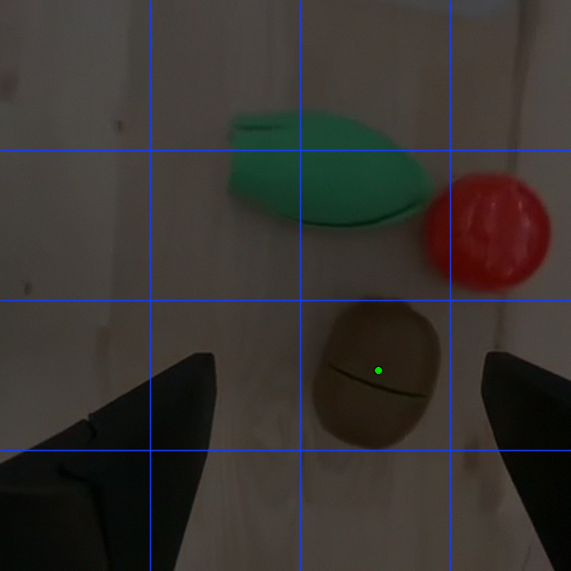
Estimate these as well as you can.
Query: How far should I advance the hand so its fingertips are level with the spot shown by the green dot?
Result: 3.6 inches.
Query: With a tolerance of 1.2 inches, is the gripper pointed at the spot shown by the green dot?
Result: No.
